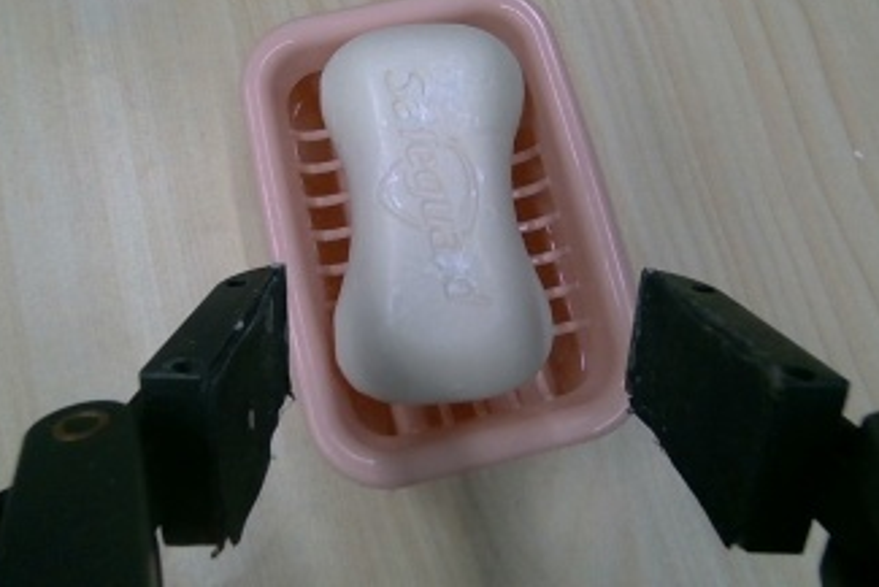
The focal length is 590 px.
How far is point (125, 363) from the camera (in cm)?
17.1
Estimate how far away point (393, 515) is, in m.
0.165
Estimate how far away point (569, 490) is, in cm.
16.7
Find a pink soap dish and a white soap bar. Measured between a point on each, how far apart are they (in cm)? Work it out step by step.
Pink soap dish: at (393, 444), depth ~ 13.9 cm
White soap bar: at (439, 309), depth ~ 12.7 cm
Offset in the image plane ~ 3.5 cm
Depth offset = 13.9 - 12.7 = 1.2 cm
Distance = sqrt(offset in the image plane**2 + depth offset**2) = sqrt(3.5**2 + 1.2**2) = 3.7 cm
